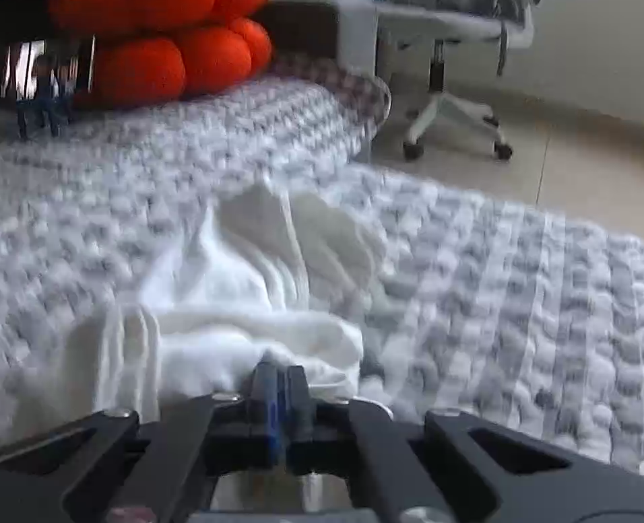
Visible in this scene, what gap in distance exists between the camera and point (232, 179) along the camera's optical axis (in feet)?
1.311

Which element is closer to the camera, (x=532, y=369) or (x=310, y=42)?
(x=532, y=369)

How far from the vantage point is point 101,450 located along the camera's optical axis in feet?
0.239

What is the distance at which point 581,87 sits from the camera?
6.154 ft

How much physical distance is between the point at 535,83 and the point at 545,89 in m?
0.054

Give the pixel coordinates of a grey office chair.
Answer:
(481, 27)

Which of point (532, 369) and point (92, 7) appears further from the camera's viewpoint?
point (92, 7)

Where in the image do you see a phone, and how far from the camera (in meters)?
(50, 67), 0.551 meters

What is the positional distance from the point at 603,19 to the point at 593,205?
993 mm

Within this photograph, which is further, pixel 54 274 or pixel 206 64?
pixel 206 64

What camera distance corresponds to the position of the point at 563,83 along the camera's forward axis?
1907 mm

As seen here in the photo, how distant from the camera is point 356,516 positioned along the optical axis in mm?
61

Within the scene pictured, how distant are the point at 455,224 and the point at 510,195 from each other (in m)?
1.098

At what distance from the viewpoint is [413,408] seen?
209 millimetres

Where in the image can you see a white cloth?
[269,272]

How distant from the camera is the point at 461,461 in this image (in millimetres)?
75

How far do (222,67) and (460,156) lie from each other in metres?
1.073

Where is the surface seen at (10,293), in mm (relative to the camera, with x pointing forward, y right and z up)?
(261, -187, -20)

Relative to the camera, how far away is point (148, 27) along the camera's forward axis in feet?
2.036

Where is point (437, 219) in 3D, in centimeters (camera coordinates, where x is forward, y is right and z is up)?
(35.4, 8.3, 3.0)
